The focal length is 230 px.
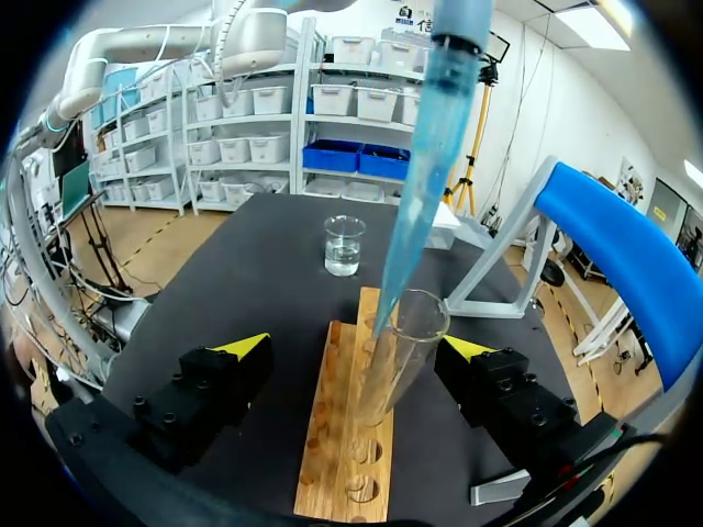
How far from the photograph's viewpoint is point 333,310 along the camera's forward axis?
1.074 ft

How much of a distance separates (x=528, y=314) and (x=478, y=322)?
0.130 m

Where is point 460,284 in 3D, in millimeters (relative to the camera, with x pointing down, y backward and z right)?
(43, -320, 156)

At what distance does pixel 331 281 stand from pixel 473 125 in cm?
221.9

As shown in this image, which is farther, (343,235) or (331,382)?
(343,235)

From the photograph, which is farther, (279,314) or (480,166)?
(480,166)

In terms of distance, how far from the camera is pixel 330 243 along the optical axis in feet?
1.176

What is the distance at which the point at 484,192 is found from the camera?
2170 mm

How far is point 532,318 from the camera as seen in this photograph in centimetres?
33.0

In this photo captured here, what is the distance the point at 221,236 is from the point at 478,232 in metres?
0.605

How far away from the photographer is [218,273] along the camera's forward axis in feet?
1.160

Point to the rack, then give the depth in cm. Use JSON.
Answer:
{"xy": [326, 432], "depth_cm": 17.5}

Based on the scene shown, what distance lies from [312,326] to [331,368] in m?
0.075

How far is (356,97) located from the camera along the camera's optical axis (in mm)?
1405

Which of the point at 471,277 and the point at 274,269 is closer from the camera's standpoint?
the point at 471,277

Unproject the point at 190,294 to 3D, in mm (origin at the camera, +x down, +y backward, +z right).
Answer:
(63, -305, -270)

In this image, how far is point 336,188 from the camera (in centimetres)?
198.0

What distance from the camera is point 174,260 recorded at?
1.442 metres
